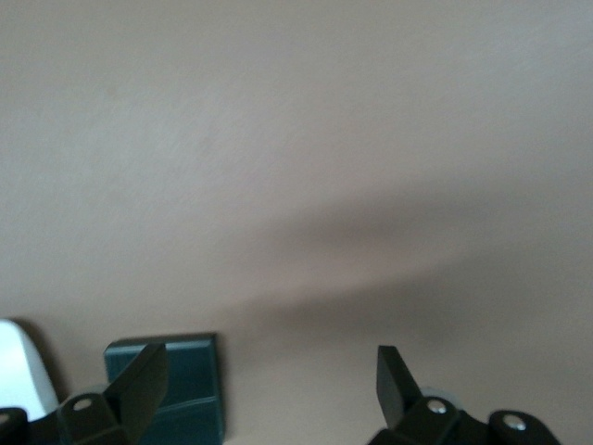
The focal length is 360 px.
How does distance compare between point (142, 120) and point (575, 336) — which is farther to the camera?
point (575, 336)

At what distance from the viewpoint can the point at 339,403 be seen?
0.848 feet

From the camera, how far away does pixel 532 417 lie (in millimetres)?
97

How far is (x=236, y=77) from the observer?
235 millimetres

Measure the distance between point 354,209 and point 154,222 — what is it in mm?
136

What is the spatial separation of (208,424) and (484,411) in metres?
0.199

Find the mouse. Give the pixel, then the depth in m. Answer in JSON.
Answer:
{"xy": [19, 367], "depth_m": 0.236}

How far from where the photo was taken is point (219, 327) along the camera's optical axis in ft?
0.823

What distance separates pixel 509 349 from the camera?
25.8cm

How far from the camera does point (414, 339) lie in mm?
255

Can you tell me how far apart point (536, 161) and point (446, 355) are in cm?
15.0

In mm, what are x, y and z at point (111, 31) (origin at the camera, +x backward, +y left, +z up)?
(-229, 121, 125)

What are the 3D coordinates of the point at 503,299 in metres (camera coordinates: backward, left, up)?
(-0.254, -0.146, -0.054)

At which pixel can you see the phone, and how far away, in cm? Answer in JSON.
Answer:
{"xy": [180, 380], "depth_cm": 23.9}

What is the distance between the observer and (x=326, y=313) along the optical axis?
25.2 cm

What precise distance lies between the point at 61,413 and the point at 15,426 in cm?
1.0

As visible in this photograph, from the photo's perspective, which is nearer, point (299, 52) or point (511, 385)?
point (299, 52)

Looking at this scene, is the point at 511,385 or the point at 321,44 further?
the point at 511,385

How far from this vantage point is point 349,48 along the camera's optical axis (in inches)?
9.24
